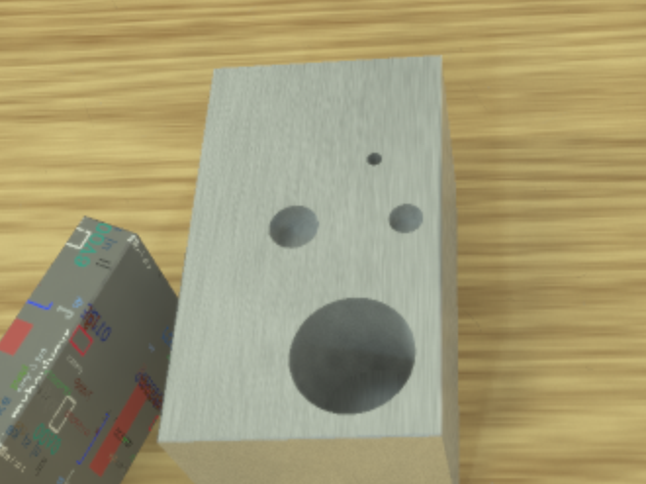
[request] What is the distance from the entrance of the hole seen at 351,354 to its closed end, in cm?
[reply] 5.1 centimetres
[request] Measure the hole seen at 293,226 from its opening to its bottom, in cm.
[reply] 1.1 centimetres
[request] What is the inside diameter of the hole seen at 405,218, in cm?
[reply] 1.0 centimetres
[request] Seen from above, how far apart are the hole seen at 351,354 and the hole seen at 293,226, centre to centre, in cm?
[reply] 4.7 centimetres
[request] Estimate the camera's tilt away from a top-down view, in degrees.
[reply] 33°
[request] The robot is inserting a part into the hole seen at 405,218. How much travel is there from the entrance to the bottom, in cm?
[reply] 0.8 centimetres
